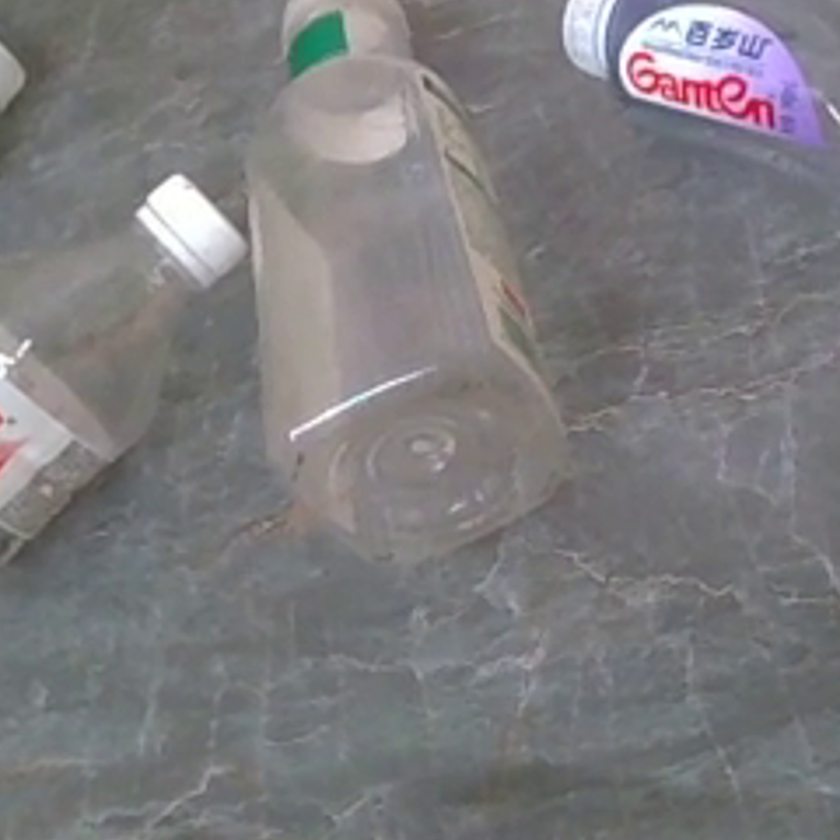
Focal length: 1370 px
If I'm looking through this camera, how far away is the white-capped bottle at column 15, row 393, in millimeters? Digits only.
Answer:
371
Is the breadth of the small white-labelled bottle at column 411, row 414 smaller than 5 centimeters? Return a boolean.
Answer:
False
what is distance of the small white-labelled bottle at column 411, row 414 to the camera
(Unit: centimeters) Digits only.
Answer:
29.9
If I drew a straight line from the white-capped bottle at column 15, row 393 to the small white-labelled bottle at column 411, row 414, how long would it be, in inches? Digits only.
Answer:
5.2
